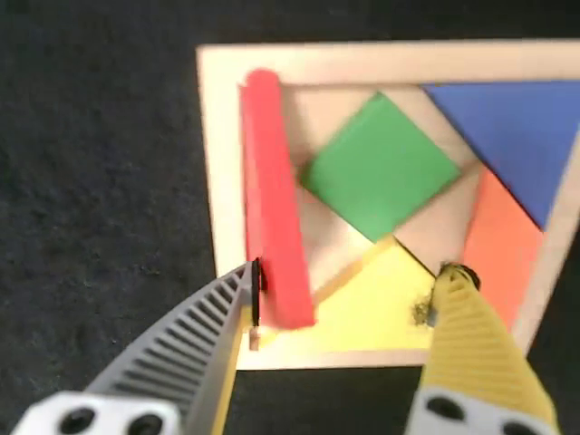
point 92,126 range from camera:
13.1 centimetres.
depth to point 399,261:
14.4 centimetres.
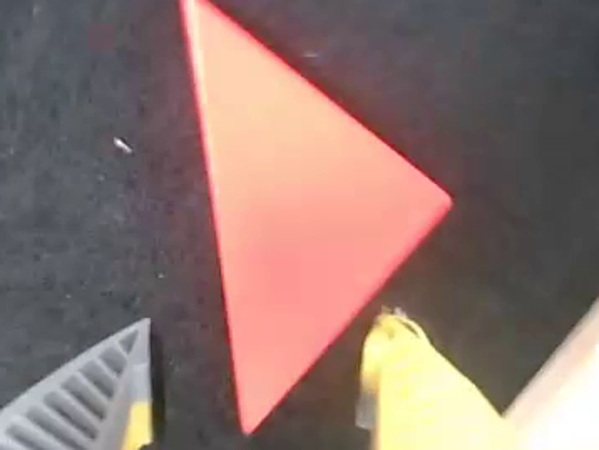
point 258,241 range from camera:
16.3 centimetres.
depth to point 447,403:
11.1 centimetres.
